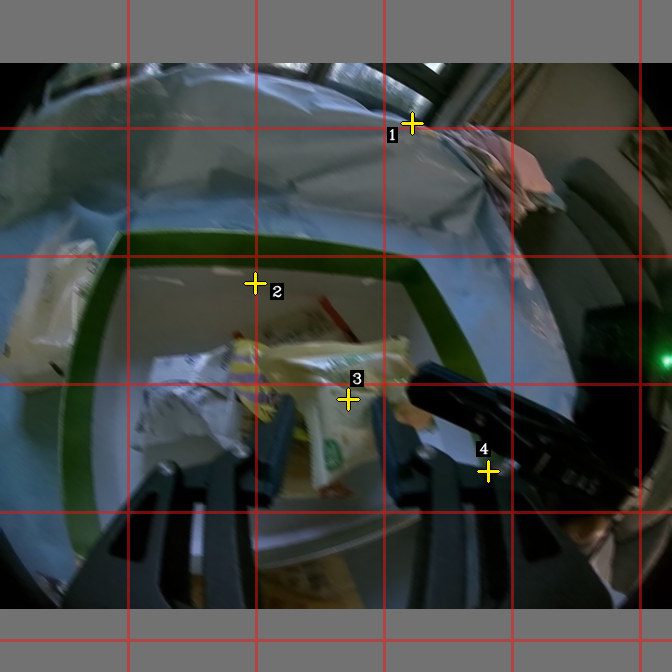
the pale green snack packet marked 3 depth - 5 inches.
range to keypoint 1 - 15 inches.
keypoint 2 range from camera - 8 inches.
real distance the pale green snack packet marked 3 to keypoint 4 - 3 inches.
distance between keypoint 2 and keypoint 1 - 19 inches.
